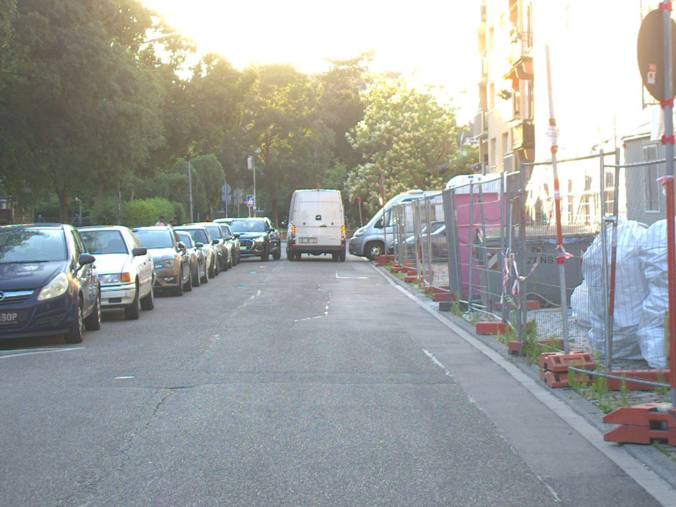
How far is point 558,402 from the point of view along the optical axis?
13890 millimetres

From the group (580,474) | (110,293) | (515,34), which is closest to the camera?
(580,474)

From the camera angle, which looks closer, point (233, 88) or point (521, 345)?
point (521, 345)

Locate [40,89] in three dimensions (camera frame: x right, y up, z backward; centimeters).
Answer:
(-768, 422, -4355)

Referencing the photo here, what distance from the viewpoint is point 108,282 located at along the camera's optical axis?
24704 mm

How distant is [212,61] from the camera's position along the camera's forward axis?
73.9 meters

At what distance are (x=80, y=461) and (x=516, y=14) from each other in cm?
7050

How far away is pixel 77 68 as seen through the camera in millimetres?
43270

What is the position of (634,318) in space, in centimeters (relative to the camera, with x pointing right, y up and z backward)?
(287, -63, -1642)

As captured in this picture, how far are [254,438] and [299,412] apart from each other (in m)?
1.64

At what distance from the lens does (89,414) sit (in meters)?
12.9

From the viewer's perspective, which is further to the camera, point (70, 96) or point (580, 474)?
point (70, 96)

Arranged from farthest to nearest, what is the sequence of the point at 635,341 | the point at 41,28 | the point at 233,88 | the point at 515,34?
1. the point at 515,34
2. the point at 233,88
3. the point at 41,28
4. the point at 635,341

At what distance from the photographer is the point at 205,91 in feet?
229

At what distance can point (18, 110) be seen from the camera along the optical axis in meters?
45.4

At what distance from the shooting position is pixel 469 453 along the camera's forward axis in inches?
427

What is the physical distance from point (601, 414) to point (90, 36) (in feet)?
109

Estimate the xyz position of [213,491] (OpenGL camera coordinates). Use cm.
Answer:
(-68, -129, -924)

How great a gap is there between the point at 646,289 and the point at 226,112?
54579 millimetres

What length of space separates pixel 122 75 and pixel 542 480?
36172 millimetres

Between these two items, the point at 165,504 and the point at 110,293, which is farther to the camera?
the point at 110,293

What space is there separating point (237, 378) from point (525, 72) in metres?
61.1

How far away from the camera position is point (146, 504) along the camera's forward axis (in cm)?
899
